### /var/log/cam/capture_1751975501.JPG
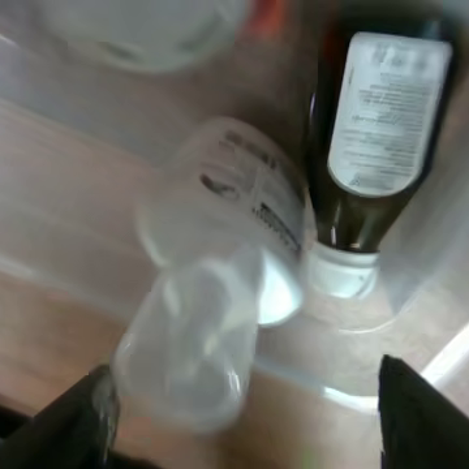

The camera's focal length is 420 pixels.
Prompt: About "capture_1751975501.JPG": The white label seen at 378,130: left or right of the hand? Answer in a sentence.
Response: Measured against the claw, the white label seen at 378,130 lies right.

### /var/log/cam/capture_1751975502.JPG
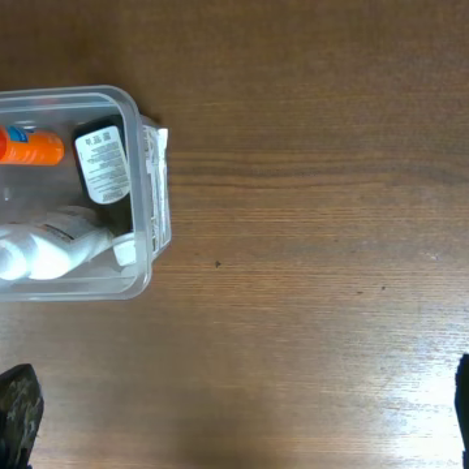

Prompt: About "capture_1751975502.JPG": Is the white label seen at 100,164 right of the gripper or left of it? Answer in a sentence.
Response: The white label seen at 100,164 is positioned to the gripper's left.

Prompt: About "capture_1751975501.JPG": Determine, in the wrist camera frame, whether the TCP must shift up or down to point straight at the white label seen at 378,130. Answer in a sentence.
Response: To line up on the white label seen at 378,130, the camera view shows the gripper should go up.

